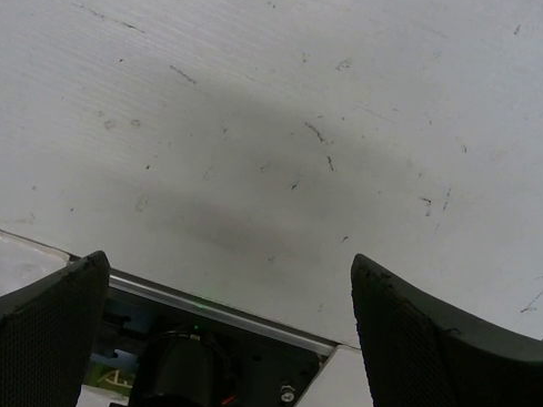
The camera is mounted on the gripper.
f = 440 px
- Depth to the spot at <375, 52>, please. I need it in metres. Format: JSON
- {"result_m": 0.233}
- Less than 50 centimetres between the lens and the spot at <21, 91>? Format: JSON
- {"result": true}
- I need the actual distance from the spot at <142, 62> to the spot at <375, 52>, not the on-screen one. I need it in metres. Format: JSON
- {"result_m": 0.124}
